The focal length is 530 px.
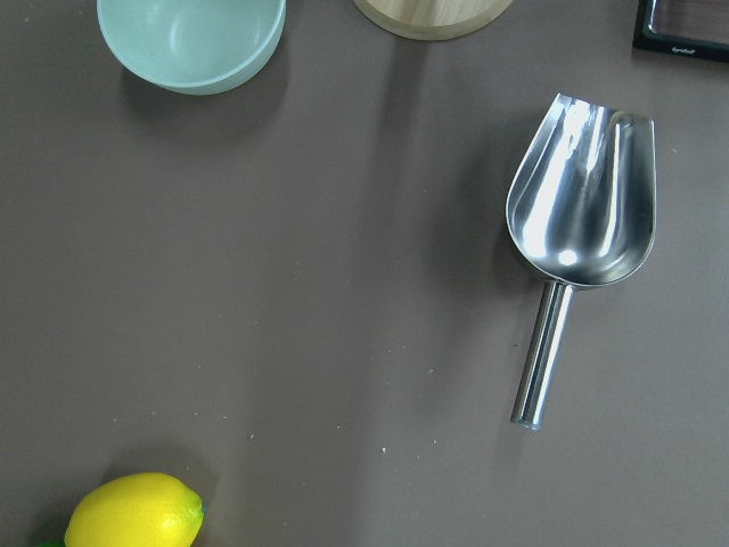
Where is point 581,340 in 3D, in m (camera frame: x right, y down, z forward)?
(0.155, 0.049, 0.378)

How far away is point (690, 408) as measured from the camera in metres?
0.368

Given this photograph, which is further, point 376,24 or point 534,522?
point 376,24

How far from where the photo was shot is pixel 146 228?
1.341 ft

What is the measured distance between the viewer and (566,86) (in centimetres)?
39.7

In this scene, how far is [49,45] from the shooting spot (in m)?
0.430

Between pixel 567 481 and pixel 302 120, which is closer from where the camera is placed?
pixel 567 481

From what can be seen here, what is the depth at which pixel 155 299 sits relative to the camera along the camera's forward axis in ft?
1.321

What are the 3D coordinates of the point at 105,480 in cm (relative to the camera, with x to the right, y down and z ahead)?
(-19.4, 15.5, 39.2)

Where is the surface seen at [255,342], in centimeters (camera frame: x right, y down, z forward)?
(-8.2, 5.3, 39.4)

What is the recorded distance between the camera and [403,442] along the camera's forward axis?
14.94 inches

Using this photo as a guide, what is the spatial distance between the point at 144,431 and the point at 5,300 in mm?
153

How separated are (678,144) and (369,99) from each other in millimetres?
231

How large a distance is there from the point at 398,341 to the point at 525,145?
0.574 ft

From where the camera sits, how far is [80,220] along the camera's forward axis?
41.3 cm

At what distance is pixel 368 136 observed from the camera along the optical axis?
404 mm

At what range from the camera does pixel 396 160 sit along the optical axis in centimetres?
40.0

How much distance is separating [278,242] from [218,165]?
0.255 feet

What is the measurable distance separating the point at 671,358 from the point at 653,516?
4.33 inches

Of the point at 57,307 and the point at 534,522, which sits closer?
the point at 534,522

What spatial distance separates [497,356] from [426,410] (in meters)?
0.065
